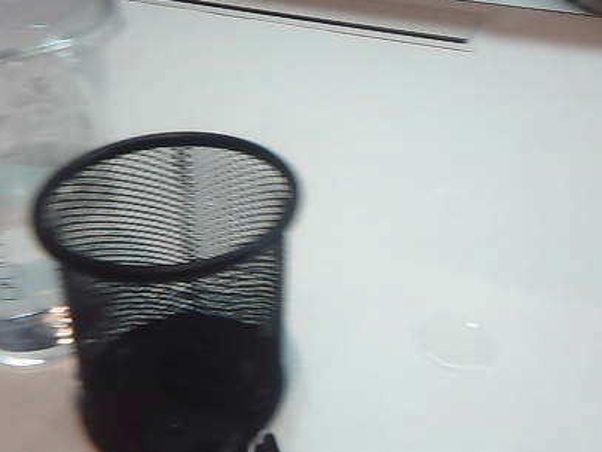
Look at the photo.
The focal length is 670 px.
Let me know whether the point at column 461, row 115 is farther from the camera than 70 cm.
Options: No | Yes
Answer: No
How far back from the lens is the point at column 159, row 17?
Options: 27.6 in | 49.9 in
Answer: 27.6 in
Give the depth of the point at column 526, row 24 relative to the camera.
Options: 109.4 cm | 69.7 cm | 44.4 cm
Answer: 69.7 cm
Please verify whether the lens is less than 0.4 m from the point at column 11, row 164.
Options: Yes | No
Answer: Yes
